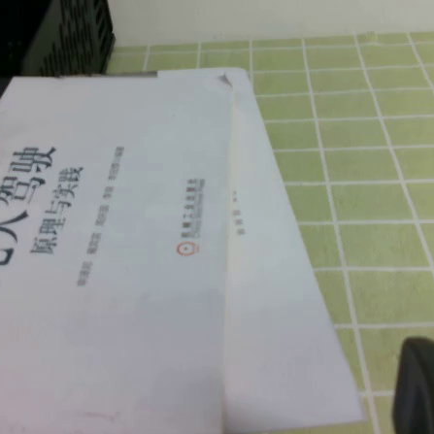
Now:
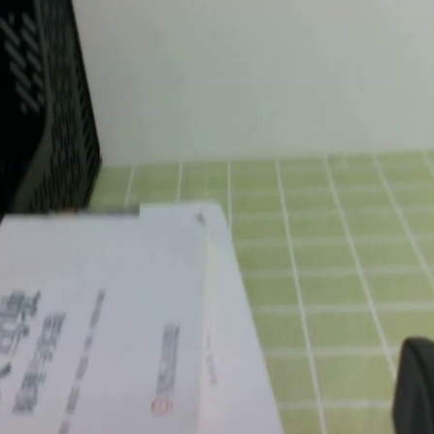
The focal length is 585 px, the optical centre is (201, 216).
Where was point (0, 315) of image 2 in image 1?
[13, 167]
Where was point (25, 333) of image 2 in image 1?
[41, 184]
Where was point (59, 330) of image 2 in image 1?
[77, 182]
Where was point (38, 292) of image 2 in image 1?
[52, 148]
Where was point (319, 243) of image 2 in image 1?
[347, 121]
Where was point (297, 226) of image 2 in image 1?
[324, 105]
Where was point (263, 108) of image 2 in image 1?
out of view
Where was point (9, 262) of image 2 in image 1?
[20, 116]
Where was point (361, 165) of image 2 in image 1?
[394, 41]
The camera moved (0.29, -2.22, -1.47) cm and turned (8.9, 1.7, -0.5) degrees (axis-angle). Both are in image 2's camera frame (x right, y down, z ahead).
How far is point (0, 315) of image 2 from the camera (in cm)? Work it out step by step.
Same point in image 1: (13, 167)
Lens distortion: small
Without the rotation = (13, 167) rotated by (-8.9, -1.7, 0.5) degrees = (-6, 256)
Parallax in y = 256 - 315 = -59 px
Pixels from centre = 256 - 216 = 40 px
Depth = (focal length * move down - pixels from centre * move ahead) / parallax = (585 * (-2.22) - 40 * (-1.47)) / (-59) = (-1298.7 - (-58.8)) / (-59) = -1239.9 / (-59) = 21.0 cm
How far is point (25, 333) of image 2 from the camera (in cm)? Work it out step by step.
Same point in image 1: (41, 184)
Lens distortion: small
Without the rotation = (41, 184) rotated by (-8.9, -1.7, 0.5) degrees = (21, 274)
Parallax in y = 274 - 333 = -59 px
Pixels from centre = 274 - 216 = 58 px
Depth = (focal length * move down - pixels from centre * move ahead) / parallax = (585 * (-2.22) - 58 * (-1.47)) / (-59) = (-1298.7 - (-85.26)) / (-59) = -1213.44 / (-59) = 20.6 cm
